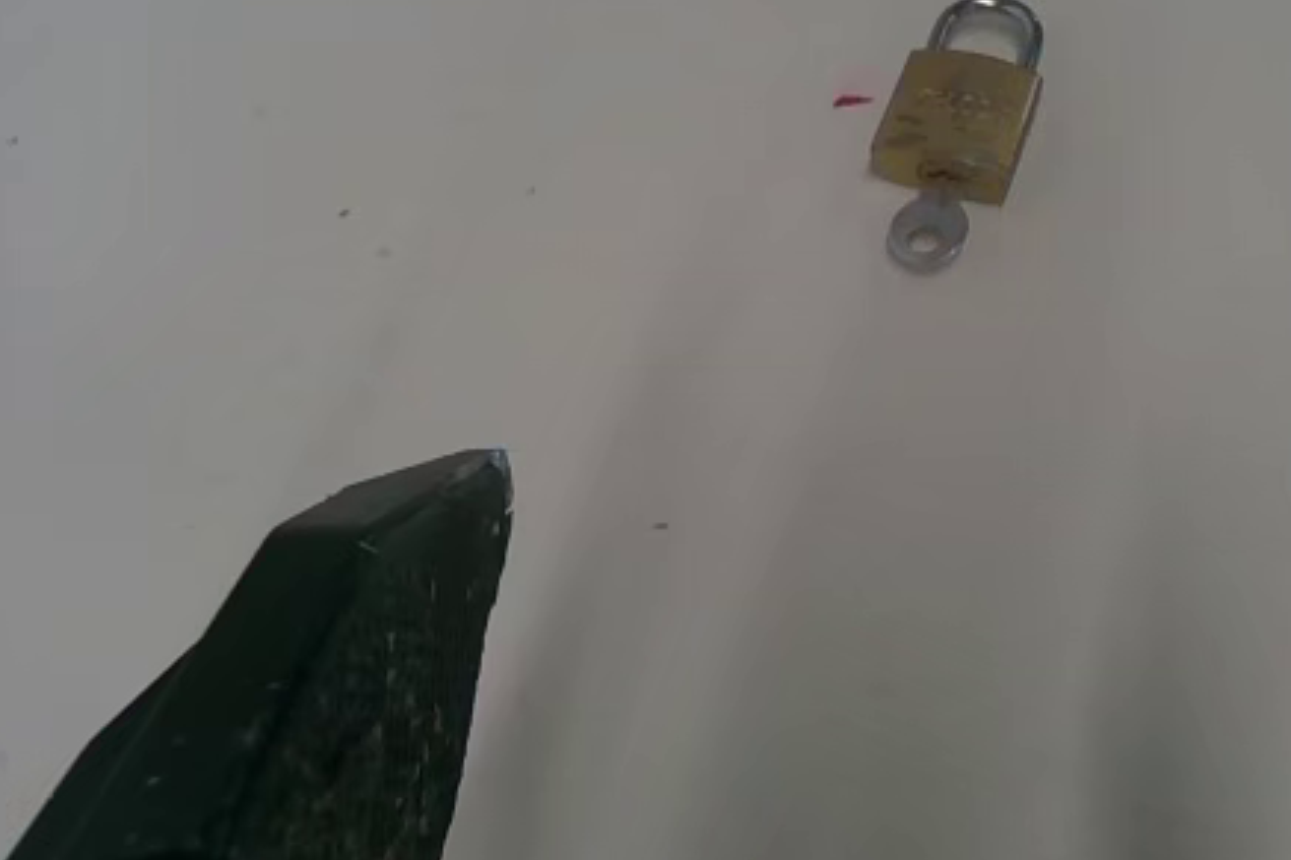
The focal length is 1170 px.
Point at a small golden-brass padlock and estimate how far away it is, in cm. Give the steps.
Position in the image: (949, 137)
Edges: (905, 74), (1031, 116)
Apparent size = √((1031 − 905)² + (116 − 74)²) = 133 px
Actual size ≈ 2.2 cm
Distance = focal length × actual size / apparent size = 1170 × 2.2 / 133 = 19.4 cm
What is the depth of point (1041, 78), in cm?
18.9
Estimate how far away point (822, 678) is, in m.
0.155
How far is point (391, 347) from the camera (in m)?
0.185
